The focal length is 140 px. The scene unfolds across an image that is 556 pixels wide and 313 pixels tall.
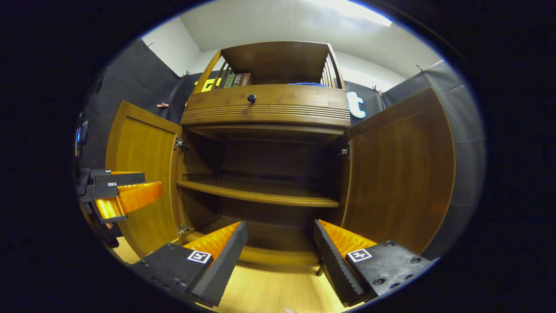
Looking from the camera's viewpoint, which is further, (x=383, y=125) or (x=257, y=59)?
(x=257, y=59)

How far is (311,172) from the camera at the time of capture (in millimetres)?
692

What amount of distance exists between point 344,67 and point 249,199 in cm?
188.7

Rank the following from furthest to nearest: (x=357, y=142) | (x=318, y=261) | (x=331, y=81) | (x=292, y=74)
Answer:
(x=292, y=74)
(x=331, y=81)
(x=318, y=261)
(x=357, y=142)

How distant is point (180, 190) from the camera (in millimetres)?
409

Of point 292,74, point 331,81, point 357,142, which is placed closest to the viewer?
point 357,142

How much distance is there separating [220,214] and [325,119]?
795 millimetres

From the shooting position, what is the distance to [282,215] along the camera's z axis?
2.351 ft

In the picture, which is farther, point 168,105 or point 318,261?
point 168,105

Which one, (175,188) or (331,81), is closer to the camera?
(175,188)

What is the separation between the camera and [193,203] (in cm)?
49.5

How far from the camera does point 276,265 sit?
1.137 feet

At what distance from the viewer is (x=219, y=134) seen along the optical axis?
20.19 inches

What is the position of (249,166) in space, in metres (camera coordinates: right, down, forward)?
(-0.157, 0.040, 0.714)

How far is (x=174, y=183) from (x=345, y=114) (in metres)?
0.601

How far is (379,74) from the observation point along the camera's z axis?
121.3 centimetres

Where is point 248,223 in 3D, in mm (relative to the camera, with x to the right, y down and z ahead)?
(-178, 416, 711)

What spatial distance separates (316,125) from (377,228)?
31.3 cm

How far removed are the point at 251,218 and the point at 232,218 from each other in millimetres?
118

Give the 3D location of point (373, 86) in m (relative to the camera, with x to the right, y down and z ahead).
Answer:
(0.991, -0.875, 1.010)

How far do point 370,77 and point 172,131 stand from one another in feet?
6.702

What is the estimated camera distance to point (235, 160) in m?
0.724

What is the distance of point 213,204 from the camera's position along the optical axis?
2.219 ft
